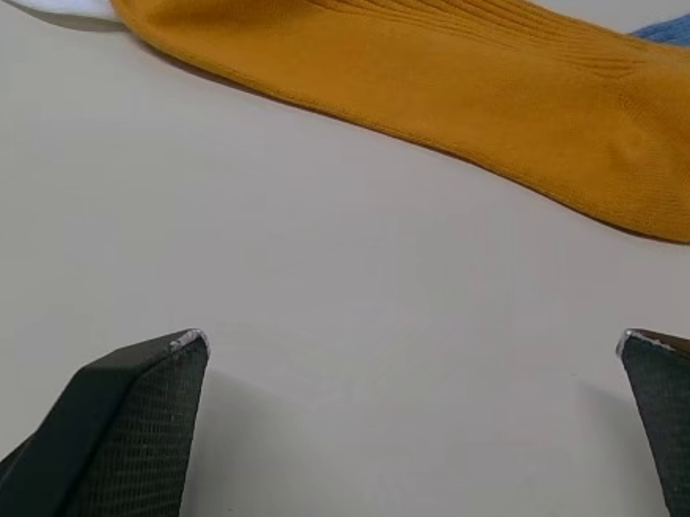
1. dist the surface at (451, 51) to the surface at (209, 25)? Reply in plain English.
Approximately 7.9 centimeters.
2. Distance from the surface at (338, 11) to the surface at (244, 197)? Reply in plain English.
approx 8.6 centimeters
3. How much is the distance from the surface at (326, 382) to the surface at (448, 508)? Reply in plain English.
Approximately 3.2 centimeters.
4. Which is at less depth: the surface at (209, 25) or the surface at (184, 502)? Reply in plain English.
The surface at (184, 502) is the nearer one.
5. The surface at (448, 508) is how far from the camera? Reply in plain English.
About 9.9 centimeters.
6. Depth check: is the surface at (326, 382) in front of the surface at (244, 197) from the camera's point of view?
Yes
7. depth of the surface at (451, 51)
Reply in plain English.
Estimated at 19.3 centimeters.
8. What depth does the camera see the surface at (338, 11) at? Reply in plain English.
Roughly 20.5 centimeters.
